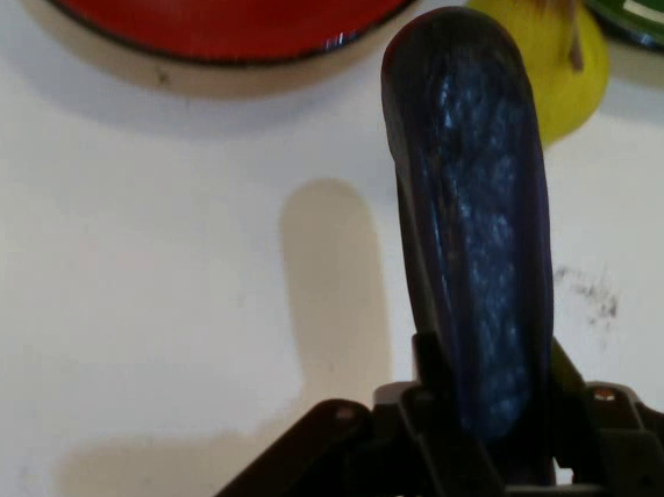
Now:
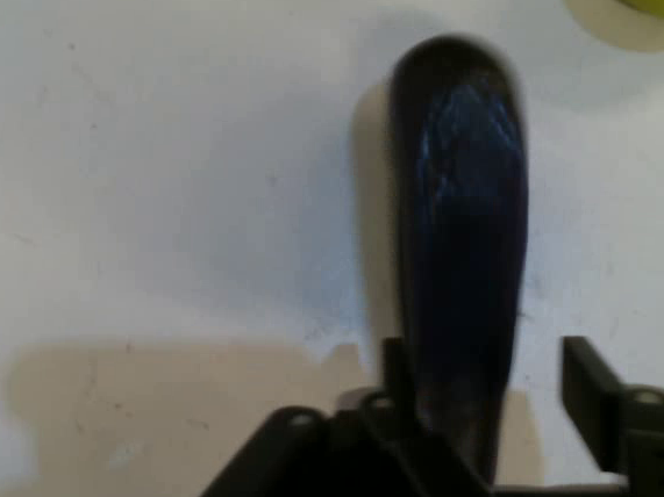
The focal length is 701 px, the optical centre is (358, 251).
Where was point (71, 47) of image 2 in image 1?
[86, 235]
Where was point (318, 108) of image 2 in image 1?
[266, 251]
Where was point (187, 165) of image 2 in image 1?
[177, 307]
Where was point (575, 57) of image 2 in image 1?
hidden
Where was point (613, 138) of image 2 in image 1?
hidden
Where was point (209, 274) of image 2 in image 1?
[202, 384]
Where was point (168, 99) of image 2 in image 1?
[158, 262]
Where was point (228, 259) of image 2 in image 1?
[214, 371]
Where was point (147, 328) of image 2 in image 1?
[161, 430]
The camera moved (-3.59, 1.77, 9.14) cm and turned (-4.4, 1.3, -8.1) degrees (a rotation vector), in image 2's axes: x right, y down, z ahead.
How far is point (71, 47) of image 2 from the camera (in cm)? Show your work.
Match in image 1: (86, 235)
Lens distortion: small
With the camera's turn undone = (86, 235) rotated by (4.4, -1.3, 8.1) degrees = (75, 141)
Disparity in y = 141 - 47 = 94 px
Pixels from centre = 141 - 251 = -110 px
Depth = (focal length * move down - pixels from centre * move ahead) / disparity = (701 * 1.77 - (-110) * 9.14) / 94 = (1240.77 - (-1005.4)) / 94 = 2246.17 / 94 = 23.9 cm
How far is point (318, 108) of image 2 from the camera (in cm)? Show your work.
Match in image 1: (266, 251)
Lens distortion: small
With the camera's turn undone = (266, 251) rotated by (4.4, -1.3, 8.1) degrees = (254, 183)
Disparity in y = 183 - 108 = 75 px
Pixels from centre = 183 - 251 = -68 px
Depth = (focal length * move down - pixels from centre * move ahead) / disparity = (701 * 1.77 - (-68) * 9.14) / 75 = (1240.77 - (-621.52)) / 75 = 1862.29 / 75 = 24.8 cm
